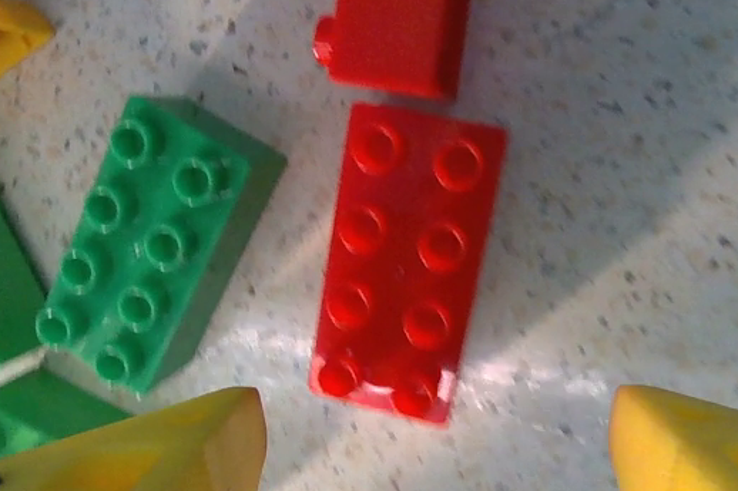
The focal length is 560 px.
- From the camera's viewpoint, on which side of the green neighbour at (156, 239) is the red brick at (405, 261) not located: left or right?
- left
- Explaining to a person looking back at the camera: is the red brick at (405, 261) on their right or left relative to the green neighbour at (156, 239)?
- left
